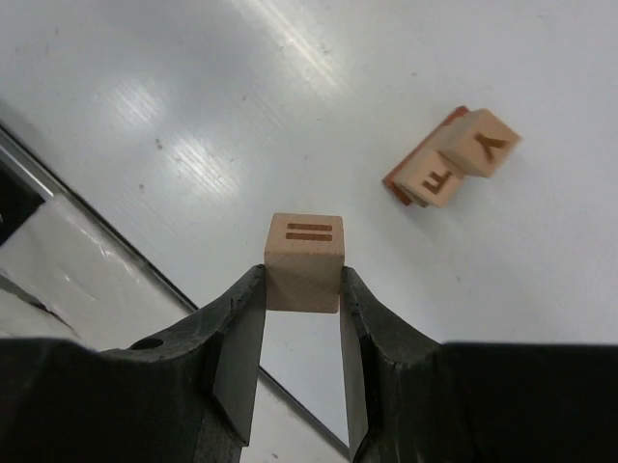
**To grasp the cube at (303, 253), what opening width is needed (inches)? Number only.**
1.1

